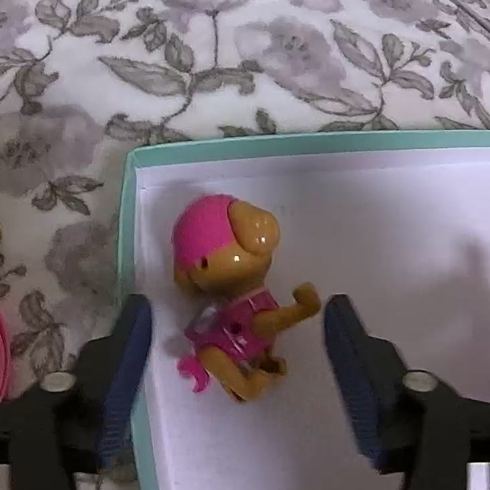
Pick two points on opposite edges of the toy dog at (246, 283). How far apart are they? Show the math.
Real size ≈ 7.2 cm
Edges: (243, 201), (252, 398)
Apparent size = √((252 − 243)² + (398 − 201)²) = 197 px
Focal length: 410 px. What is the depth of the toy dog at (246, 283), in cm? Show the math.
Depth = focal length × real size / apparent size = 410 × 7.2 / 197 = 15.0 cm
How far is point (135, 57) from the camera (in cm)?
23.0
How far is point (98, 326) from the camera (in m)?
0.163
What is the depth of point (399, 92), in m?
0.242
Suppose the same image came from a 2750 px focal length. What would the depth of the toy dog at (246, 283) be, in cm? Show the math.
Depth = focal length × real size / apparent size = 2750 × 7.2 / 197 = 100.5 cm
